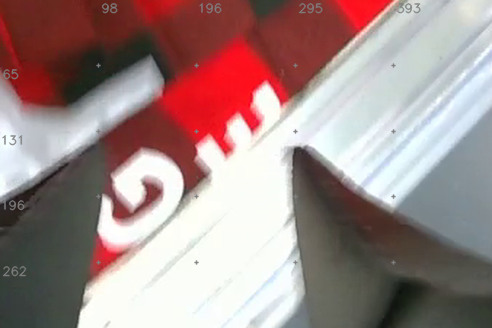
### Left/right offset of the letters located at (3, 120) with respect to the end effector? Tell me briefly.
Maybe 6.4 cm left.

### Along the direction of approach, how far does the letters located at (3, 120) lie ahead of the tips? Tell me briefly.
2.5 cm from the fingertips.

